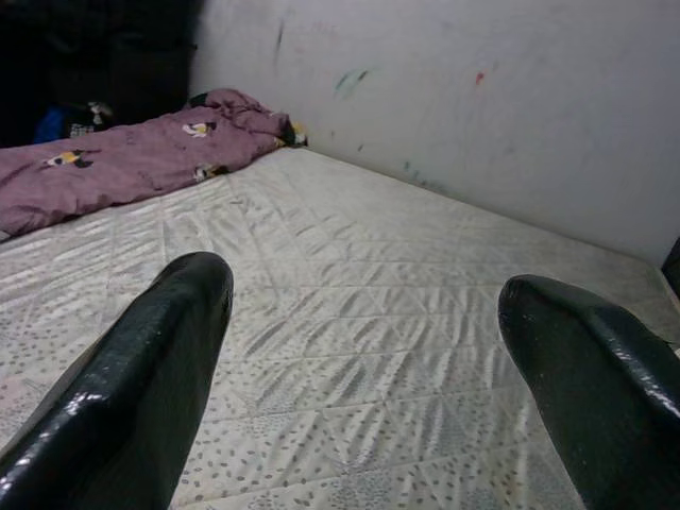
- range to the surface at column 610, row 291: 1.07 m
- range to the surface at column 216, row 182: 1.18 m
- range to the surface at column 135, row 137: 1.29 m
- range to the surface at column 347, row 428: 0.57 m
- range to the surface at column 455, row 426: 0.60 m
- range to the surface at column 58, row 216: 0.85 m
